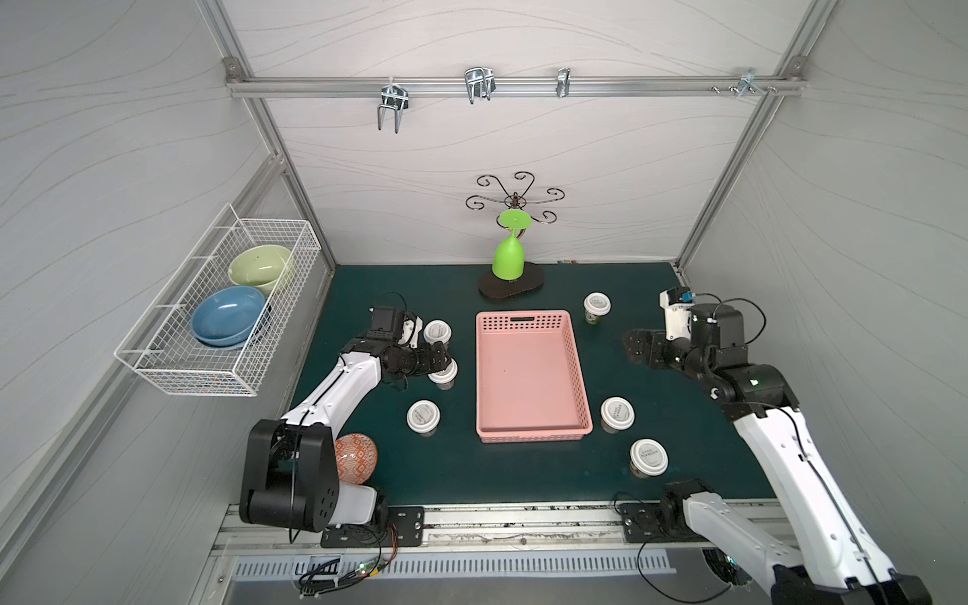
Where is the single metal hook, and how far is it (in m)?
(562, 85), 0.797 m
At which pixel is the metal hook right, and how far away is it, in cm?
(747, 80), 78.2 cm
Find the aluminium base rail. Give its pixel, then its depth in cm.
(444, 525), 76.3 cm
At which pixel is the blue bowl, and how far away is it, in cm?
(226, 317), 66.4 cm
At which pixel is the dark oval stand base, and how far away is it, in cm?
(491, 287), 117.0 cm
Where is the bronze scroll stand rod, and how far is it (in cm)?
(519, 204), 93.9 cm
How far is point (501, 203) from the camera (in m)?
0.937
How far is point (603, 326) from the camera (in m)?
1.117
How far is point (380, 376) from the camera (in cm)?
62.5
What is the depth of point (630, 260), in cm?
126.1
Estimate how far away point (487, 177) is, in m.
0.985
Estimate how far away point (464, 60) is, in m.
0.813
